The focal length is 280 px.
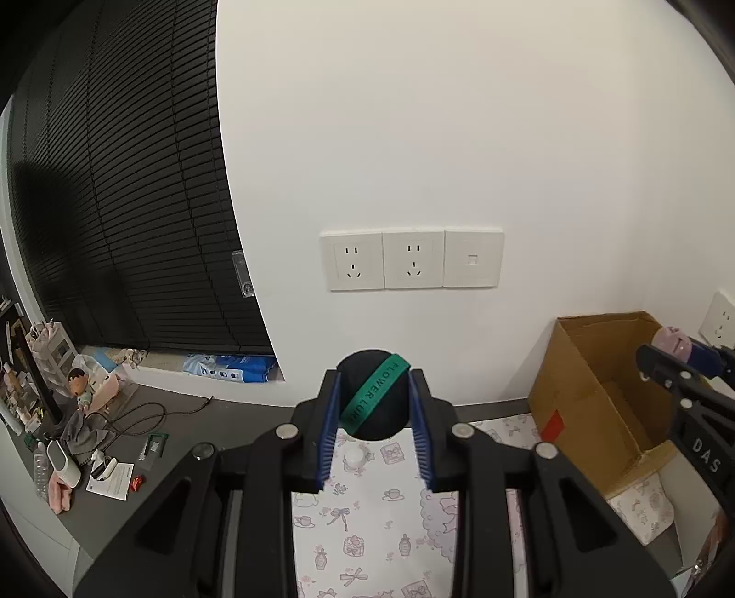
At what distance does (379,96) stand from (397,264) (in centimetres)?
22.4

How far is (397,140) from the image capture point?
299 mm

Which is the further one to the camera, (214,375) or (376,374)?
(214,375)

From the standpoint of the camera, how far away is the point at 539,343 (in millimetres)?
451

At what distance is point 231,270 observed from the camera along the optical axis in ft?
1.453

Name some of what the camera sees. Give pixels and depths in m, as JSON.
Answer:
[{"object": "mat", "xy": [368, 529], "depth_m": 0.338}]

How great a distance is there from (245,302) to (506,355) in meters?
0.483

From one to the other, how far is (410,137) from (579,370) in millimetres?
399

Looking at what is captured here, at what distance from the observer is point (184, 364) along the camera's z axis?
539mm

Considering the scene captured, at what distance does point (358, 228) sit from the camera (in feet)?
1.186

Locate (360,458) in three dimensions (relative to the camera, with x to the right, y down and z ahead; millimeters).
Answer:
(-25, 265, 435)

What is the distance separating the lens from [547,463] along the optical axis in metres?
0.055

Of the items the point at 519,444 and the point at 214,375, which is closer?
the point at 519,444

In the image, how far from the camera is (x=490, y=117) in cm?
27.1

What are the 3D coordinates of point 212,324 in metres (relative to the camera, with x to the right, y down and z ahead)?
(-0.337, 0.042, 0.515)

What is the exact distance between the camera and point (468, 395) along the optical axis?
52.6 cm

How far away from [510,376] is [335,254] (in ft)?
1.311

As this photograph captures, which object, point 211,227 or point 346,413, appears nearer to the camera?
point 346,413
